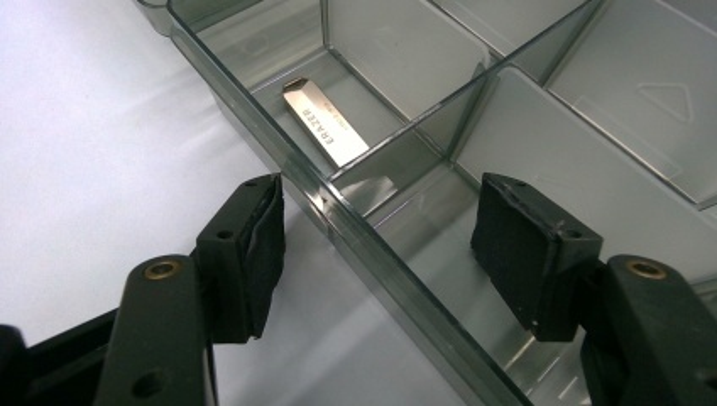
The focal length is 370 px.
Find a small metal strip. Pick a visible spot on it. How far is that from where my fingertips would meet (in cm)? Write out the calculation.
Where the fingertips would meet: pixel (391, 224), depth ≈ 11.2 cm
Small metal strip: pixel (342, 144), depth ≈ 11.5 cm
Ahead = object depth - fingertip depth = 11.5 - 11.2 = 0.3 cm
Right of the fingertips ≈ -1.5 cm
Down from the fingertips ≈ -2.5 cm
Straight-line distance = √(ahead² + right² + down²) = √(0.3² + (-1.5)² + (-2.5)²) = 2.9 cm
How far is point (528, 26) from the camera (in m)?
0.122
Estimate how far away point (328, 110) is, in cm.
12.0
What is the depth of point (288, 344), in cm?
9.5
